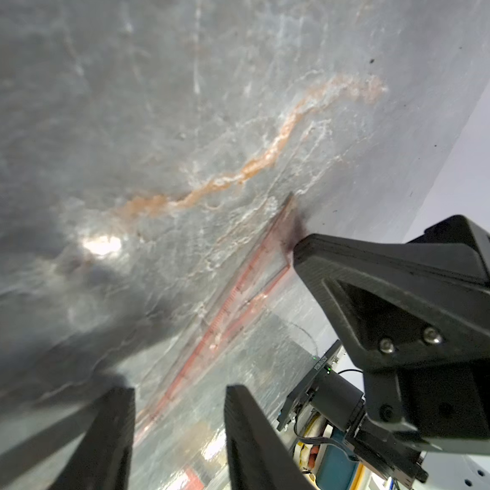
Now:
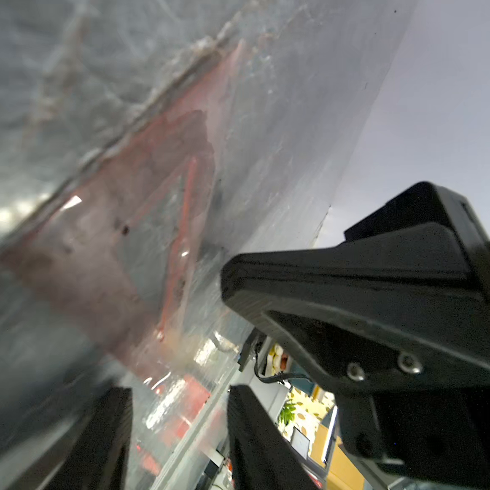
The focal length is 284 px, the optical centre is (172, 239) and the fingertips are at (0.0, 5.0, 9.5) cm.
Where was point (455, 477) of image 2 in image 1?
[459, 434]
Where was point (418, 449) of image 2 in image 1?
[431, 414]
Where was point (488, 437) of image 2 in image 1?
[489, 407]
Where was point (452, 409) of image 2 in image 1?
[462, 384]
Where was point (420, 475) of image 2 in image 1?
[431, 433]
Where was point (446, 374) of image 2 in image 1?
[459, 343]
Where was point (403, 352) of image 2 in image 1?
[428, 326]
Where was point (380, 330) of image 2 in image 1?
[412, 300]
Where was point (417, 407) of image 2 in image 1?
[433, 383]
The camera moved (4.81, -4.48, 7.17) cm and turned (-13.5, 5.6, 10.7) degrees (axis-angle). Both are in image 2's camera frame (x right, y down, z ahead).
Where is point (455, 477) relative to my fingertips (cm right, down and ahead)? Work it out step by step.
Match in image 1: (459, 434)
Lens distortion: small
Corrected for the turn = (459, 434) rotated by (13.5, -5.6, -10.7) degrees = (404, 294)
Parallax in y = 294 - 477 = -183 px
Pixels from centre = 294 - 239 = 55 px
Depth = (focal length × move down - pixels from centre × move ahead) / parallax = (284 × (-4.48) - 55 × 7.17) / (-183) = (-1272.32 - 394.35) / (-183) = -1666.67 / (-183) = 9.1 cm
Right of the camera ≈ 9.0 cm
Down from the camera ≈ 7.2 cm
From the fingertips = (right, down, depth) - fingertips = (9.0, 7.2, 9.1) - (0.0, 5.0, 9.5) = (9.0, 2.2, -0.4) cm
Is that point where the fingertips would close? no
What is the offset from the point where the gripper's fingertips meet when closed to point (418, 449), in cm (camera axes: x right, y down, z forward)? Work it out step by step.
Match in image 1: (431, 414)
Lens distortion: small
Corrected for the turn = (431, 414) rotated by (13.5, -5.6, -10.7) degrees = (383, 284)
Parallax in y = 284 - 449 = -165 px
Pixels from centre = 284 - 239 = 45 px
Depth = (focal length × move down - pixels from centre × move ahead) / parallax = (284 × (-4.48) - 45 × 7.17) / (-165) = (-1272.32 - 322.65) / (-165) = -1594.97 / (-165) = 9.7 cm
Right of the camera ≈ 8.5 cm
Down from the camera ≈ 6.7 cm
From the fingertips = (right, down, depth) - fingertips = (8.5, 6.7, 9.7) - (0.0, 5.0, 9.5) = (8.5, 1.7, 0.2) cm
Is that point where the fingertips would close? no
